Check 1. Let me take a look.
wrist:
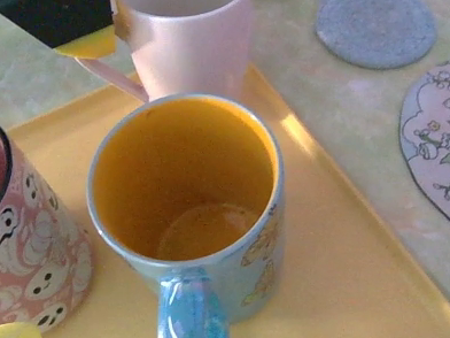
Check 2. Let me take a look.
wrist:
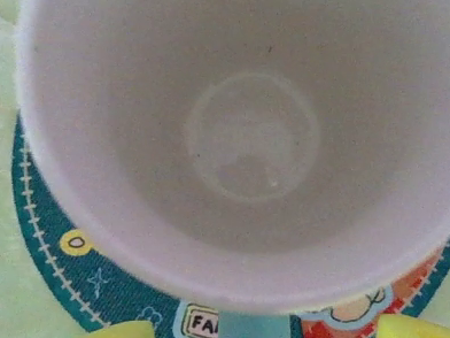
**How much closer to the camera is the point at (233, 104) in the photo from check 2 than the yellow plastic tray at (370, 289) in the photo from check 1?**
10.6 cm.

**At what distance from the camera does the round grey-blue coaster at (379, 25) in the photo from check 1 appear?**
About 38.3 cm.

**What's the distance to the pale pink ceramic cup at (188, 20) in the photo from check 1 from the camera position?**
About 24.5 cm.

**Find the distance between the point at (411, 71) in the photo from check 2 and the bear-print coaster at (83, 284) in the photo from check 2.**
About 14.1 cm.

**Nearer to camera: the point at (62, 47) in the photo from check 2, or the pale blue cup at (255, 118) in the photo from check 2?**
The point at (62, 47) in the photo from check 2.

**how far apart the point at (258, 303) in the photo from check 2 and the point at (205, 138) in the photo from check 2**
About 10.0 cm.

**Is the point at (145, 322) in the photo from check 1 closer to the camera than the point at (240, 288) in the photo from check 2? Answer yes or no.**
No.

